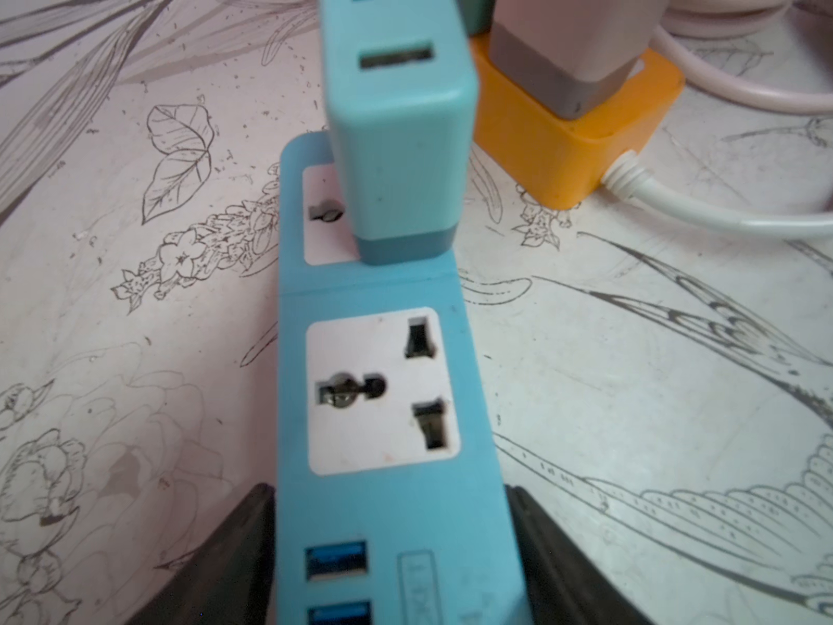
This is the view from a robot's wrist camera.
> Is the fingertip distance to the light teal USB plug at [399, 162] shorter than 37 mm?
No
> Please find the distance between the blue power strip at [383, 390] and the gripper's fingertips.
1.5 in
